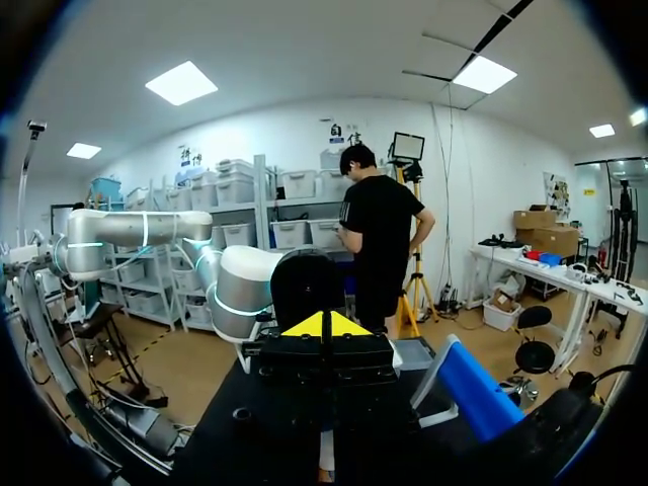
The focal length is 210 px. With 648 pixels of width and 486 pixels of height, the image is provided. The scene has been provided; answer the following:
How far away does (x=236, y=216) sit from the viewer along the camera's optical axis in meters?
2.23

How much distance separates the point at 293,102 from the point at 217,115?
3.367 ft

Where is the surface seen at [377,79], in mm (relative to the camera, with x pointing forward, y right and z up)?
(1768, 513, 1662)

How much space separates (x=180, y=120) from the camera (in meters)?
2.01

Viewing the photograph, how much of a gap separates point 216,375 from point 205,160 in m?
2.41

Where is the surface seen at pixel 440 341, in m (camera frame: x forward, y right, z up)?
(1.678, 1.086, -1.014)

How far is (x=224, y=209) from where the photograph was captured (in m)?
1.78

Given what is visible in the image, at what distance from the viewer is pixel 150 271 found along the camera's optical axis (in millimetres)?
2351

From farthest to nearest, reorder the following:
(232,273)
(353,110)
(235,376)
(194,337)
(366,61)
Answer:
(353,110) → (194,337) → (366,61) → (235,376) → (232,273)

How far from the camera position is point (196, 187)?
5.797 feet

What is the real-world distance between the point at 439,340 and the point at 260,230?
198.9cm

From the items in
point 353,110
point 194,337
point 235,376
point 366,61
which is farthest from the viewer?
point 353,110

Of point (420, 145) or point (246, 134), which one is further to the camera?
point (246, 134)

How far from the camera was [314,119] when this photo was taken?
2.21 m

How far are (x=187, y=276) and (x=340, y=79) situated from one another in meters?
2.60

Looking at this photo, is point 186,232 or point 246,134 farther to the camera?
point 246,134

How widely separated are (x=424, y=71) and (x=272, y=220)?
2.19m

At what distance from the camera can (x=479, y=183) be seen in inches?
88.73

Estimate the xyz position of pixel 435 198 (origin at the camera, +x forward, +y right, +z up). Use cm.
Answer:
(227.1, 126.5, 44.7)

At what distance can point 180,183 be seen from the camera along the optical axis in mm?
2266

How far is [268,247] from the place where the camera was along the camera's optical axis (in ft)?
5.96

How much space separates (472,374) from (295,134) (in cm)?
251.6

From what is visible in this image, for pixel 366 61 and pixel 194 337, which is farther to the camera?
pixel 194 337
